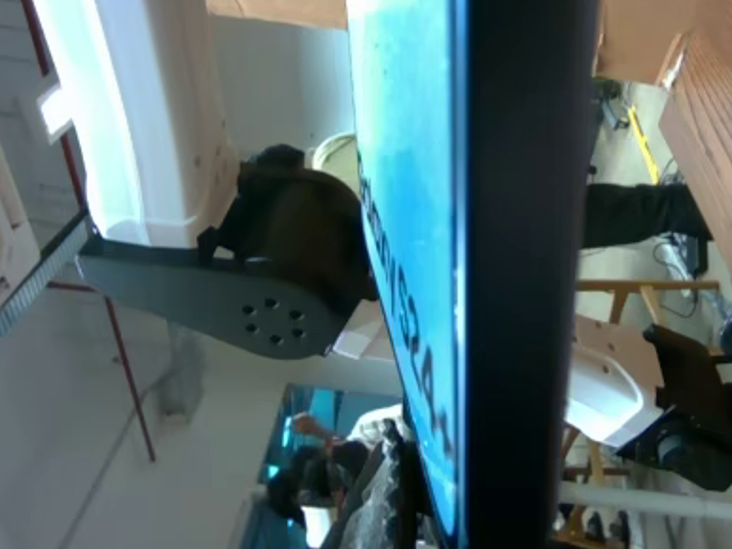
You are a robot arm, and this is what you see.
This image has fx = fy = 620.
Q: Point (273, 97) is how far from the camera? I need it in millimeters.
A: ~3235 millimeters
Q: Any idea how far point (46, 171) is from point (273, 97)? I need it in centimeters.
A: ~109.1 centimeters
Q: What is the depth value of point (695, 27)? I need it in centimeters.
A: ~68.2 centimeters
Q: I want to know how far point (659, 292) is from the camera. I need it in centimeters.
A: ~223.8 centimeters
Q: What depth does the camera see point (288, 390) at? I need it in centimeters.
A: ~405.1 centimeters
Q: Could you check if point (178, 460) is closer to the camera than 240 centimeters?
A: No
